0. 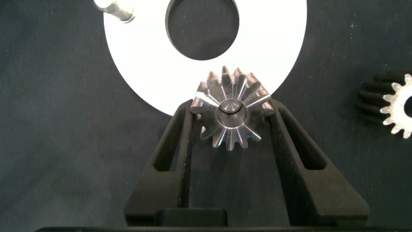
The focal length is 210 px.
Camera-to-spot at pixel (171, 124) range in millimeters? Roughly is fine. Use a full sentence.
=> The distance between the lens and the spot at pixel (171, 124) is 98 mm.
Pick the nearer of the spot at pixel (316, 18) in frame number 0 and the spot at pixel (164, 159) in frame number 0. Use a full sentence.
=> Depth-wise, of the spot at pixel (316, 18) in frame number 0 and the spot at pixel (164, 159) in frame number 0, the nearer is the spot at pixel (164, 159) in frame number 0.
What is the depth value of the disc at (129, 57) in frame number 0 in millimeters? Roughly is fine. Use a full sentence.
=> The distance from the camera to the disc at (129, 57) in frame number 0 is 153 mm.
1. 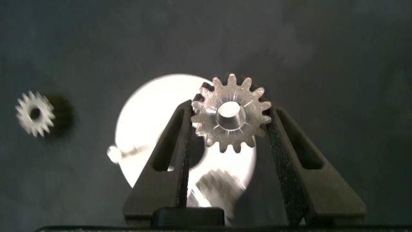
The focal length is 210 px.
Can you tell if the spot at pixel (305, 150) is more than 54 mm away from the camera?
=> Yep.
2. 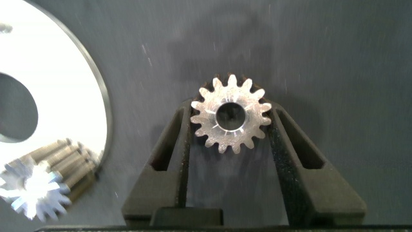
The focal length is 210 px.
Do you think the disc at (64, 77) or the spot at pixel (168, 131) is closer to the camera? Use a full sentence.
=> The nearer to the camera, of the disc at (64, 77) and the spot at pixel (168, 131), is the spot at pixel (168, 131).
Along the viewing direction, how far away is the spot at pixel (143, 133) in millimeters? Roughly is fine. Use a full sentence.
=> Relative to the camera, the spot at pixel (143, 133) sits at a depth of 140 mm.
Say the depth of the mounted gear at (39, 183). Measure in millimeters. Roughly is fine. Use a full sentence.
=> The image puts the mounted gear at (39, 183) at a depth of 119 mm.
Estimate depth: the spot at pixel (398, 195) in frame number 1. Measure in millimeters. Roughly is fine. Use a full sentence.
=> In camera coordinates, the spot at pixel (398, 195) in frame number 1 has a depth of 182 mm.
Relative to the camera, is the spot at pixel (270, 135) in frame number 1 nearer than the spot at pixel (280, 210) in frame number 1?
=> Yep.
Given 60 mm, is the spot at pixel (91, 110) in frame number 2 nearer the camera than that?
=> Nope.
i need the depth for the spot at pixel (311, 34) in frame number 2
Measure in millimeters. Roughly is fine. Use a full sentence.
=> As far as I can tell, the spot at pixel (311, 34) in frame number 2 is 115 mm from the camera.
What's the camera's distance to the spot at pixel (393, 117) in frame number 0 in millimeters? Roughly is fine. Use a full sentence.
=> The spot at pixel (393, 117) in frame number 0 sits 128 mm from the camera.
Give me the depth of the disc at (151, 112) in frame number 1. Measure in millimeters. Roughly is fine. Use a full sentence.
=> The disc at (151, 112) in frame number 1 appears at a camera distance of 204 mm.
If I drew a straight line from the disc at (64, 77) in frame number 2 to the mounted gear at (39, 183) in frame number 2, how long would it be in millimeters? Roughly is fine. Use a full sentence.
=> The direct distance between the disc at (64, 77) in frame number 2 and the mounted gear at (39, 183) in frame number 2 works out to 64 mm.
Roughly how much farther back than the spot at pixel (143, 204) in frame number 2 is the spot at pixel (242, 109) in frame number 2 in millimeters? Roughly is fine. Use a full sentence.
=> Behind the spot at pixel (143, 204) in frame number 2, at a greater camera distance, sits the spot at pixel (242, 109) in frame number 2, by 52 mm.
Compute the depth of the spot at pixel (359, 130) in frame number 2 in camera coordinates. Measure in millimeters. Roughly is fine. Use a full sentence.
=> The depth of the spot at pixel (359, 130) in frame number 2 is 128 mm.
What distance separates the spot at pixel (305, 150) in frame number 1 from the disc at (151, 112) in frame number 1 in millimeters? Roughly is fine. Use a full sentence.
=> The disc at (151, 112) in frame number 1 lies at a distance from the spot at pixel (305, 150) in frame number 1 of about 152 mm.
